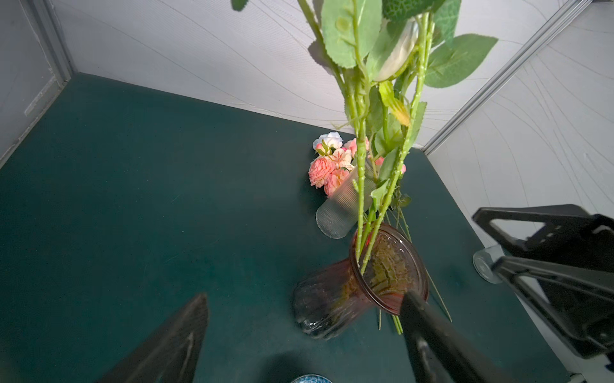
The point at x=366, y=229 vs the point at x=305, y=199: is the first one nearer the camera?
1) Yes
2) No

1

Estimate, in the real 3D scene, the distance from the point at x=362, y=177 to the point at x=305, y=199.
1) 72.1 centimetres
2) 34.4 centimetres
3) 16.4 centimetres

2

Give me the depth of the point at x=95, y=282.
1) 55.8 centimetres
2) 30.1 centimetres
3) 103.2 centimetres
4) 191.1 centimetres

2

